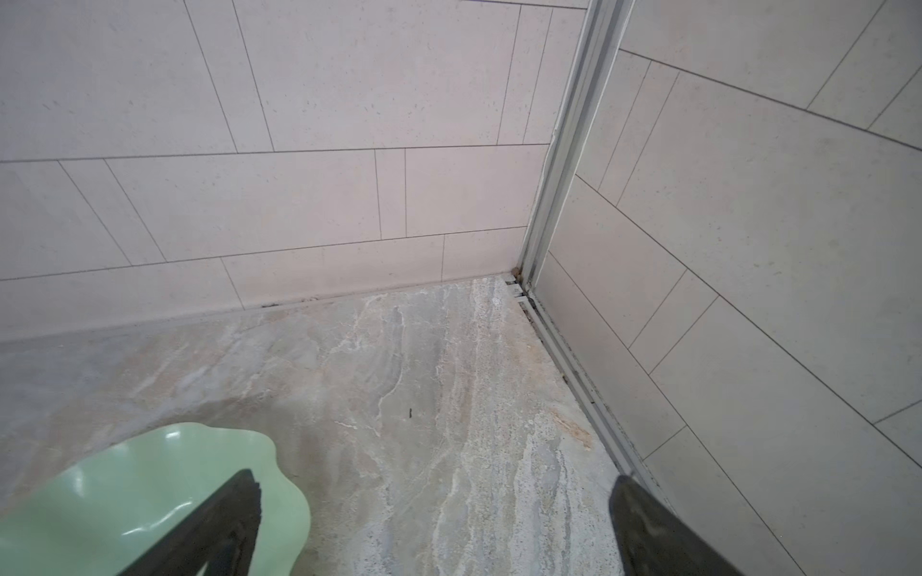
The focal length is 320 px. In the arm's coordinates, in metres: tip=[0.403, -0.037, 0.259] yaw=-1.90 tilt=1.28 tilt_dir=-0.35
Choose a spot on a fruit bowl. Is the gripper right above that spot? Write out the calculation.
Fruit bowl: pixel (101, 512)
Going straight down, the gripper lands: below the image
Gap right in the image ≈ -0.263 m
Gap up in the image ≈ 0.047 m
Image right, in the arm's axes = (cos(yaw), sin(yaw)) = (cos(-1.90), sin(-1.90)) = (-0.323, -0.946)
Image up, in the arm's axes = (-sin(yaw), cos(yaw)) = (0.946, -0.323)
Move = gap right × image right + gap up × image up = -0.263 × (-0.323, -0.946) + 0.047 × (0.946, -0.323) = (0.129, 0.234) m
Goal = tip + move = (0.403, -0.037) + (0.129, 0.234) = (0.532, 0.197) m
Length of the move = √(0.129² + 0.234²) = 0.267 m
Lined up (within 0.02 m)? 0.267 ≥ 0.02, so no
